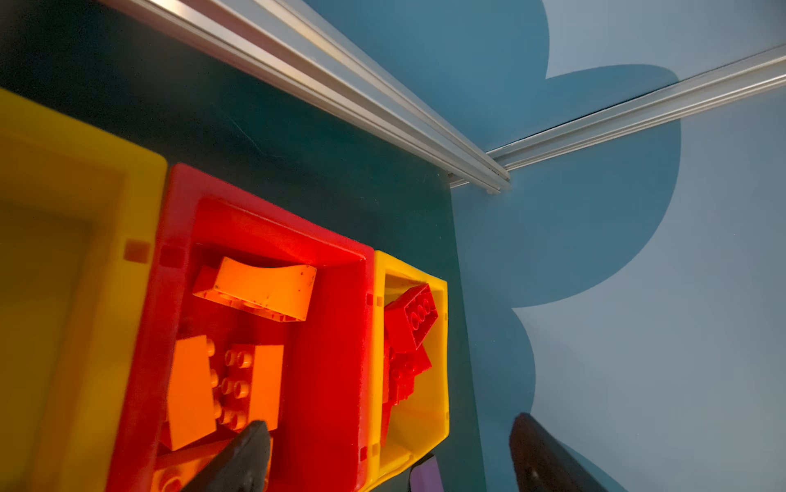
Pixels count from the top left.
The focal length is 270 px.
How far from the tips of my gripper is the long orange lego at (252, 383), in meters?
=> I'd put it at 0.097 m.
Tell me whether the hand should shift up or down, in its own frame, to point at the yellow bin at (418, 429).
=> For pointing at the yellow bin at (418, 429), the required vertical shift in the end effector's frame is down.
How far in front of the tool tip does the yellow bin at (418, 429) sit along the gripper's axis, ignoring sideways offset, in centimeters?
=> 11.1 cm ahead.
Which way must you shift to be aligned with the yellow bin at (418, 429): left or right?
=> That's right.
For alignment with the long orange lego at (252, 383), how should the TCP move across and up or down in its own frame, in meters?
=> It's 0.074 m left and 0.034 m down in the gripper's frame.
